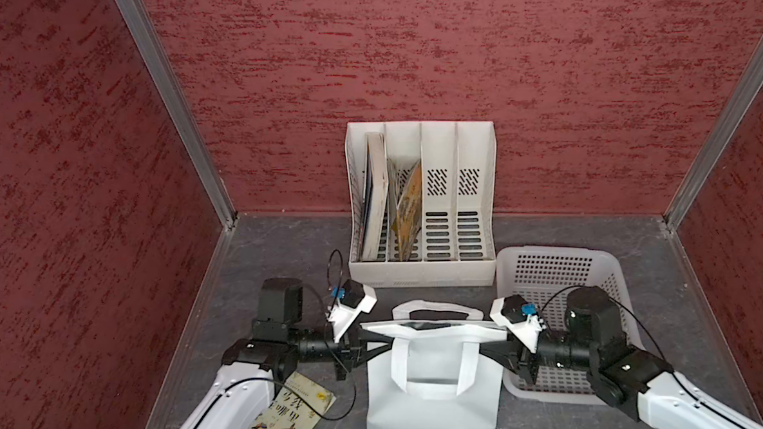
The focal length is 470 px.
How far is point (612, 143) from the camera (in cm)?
109.7
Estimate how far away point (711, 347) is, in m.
1.01
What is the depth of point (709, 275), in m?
1.14
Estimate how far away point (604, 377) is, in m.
0.61
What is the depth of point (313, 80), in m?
0.97
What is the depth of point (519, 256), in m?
1.04
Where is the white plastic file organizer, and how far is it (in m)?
(416, 192), 1.041 m
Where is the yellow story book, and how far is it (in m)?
(405, 185), 0.967 m
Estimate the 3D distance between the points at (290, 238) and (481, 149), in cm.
52.7
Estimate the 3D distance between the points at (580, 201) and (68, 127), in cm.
109.1
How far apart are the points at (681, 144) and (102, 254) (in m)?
1.22
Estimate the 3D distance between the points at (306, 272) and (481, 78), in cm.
59.4
